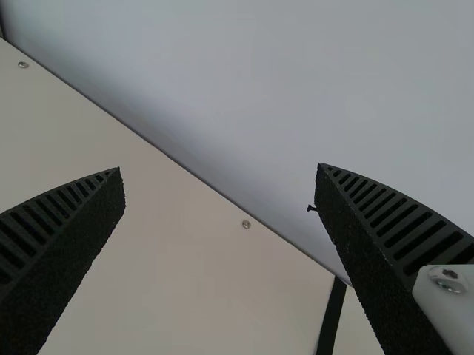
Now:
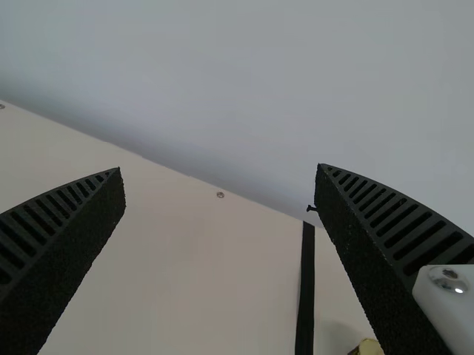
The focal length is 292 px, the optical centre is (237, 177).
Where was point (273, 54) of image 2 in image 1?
[359, 78]
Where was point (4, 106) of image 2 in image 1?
[27, 65]
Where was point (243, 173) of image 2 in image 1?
[279, 199]
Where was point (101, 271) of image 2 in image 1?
[88, 310]
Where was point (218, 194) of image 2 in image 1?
[243, 224]
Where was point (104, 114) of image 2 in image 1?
[135, 94]
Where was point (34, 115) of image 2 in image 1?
[58, 80]
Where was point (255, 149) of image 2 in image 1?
[302, 179]
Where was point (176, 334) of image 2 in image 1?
out of view
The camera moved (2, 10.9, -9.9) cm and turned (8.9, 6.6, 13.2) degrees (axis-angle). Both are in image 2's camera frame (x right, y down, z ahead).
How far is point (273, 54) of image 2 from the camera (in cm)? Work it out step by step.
Match in image 1: (359, 78)
Lens distortion: small
With the camera's turn undone = (359, 78) rotated by (-8.9, -6.6, -13.2) degrees = (299, 109)
Disparity in y = 109 − 54 = 55 px
Pixels from centre = 109 − 177 = -68 px
Depth = (focal length × move down − pixels from centre × move ahead) / disparity = (292 × 10.9 − (-68) × (-9.9)) / 55 = (3182.8 − 673.2) / 55 = 2509.6 / 55 = 45.6 cm
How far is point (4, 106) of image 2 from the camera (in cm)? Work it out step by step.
Match in image 1: (27, 65)
Lens distortion: small
With the camera's turn undone = (27, 65) rotated by (-8.9, -6.6, -13.2) degrees = (-37, 163)
Disparity in y = 163 − 106 = 57 px
Pixels from centre = 163 − 177 = -14 px
Depth = (focal length × move down − pixels from centre × move ahead) / disparity = (292 × 10.9 − (-14) × (-9.9)) / 57 = (3182.8 − 138.6) / 57 = 3044.2 / 57 = 53.4 cm
